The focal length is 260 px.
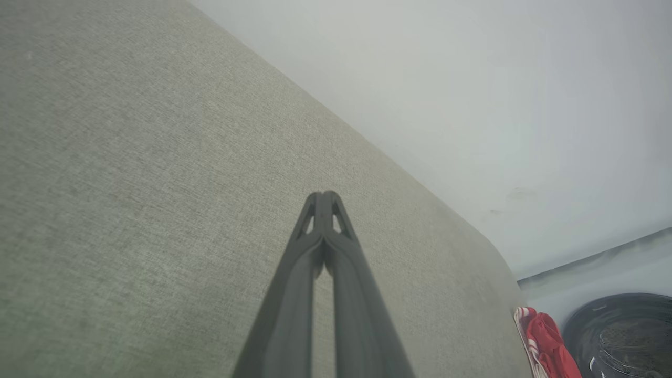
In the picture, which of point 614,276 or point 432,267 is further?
point 614,276

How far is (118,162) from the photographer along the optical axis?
0.534 feet

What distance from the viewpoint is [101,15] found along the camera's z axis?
8.82 inches

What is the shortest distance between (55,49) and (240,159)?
0.506 ft

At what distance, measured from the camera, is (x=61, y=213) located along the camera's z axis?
0.13 metres

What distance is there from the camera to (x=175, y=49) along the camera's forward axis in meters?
0.26

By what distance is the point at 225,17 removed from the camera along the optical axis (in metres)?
0.53

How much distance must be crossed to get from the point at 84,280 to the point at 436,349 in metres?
0.30

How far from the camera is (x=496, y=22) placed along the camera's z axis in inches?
20.09

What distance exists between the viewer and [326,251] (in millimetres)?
78

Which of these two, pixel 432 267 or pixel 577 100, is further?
pixel 577 100

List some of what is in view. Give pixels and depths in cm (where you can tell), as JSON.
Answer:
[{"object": "dark round container", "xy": [619, 335]}, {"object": "garment", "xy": [546, 338], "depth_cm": 41.6}]

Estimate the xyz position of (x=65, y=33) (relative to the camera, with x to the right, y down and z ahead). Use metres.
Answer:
(-0.213, -0.115, 0.188)

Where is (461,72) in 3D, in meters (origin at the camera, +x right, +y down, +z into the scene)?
(0.285, -0.243, 0.576)

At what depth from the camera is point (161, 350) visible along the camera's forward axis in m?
0.13

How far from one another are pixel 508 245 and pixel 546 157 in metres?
0.41

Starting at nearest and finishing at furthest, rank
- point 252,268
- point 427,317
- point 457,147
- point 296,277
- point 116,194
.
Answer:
point 296,277 < point 116,194 < point 252,268 < point 427,317 < point 457,147

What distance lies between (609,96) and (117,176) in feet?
3.08
